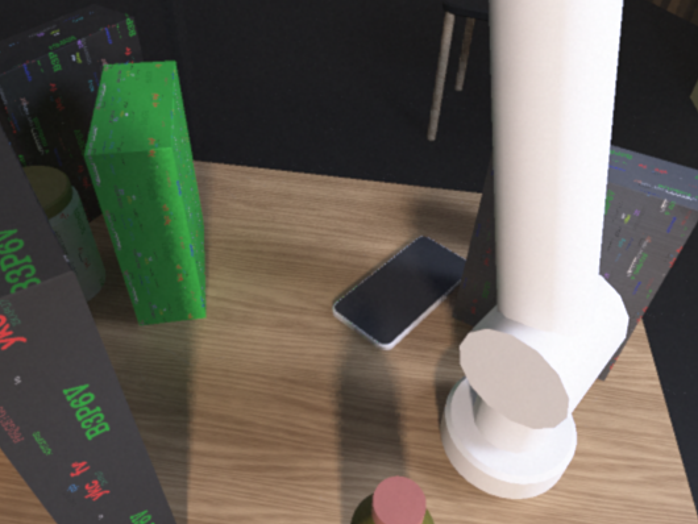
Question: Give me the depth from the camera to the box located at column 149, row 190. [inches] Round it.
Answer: 19

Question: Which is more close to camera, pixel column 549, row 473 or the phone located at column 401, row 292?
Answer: pixel column 549, row 473

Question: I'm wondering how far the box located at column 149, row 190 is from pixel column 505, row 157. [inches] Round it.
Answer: 12

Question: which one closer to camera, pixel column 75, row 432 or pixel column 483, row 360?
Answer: pixel column 75, row 432

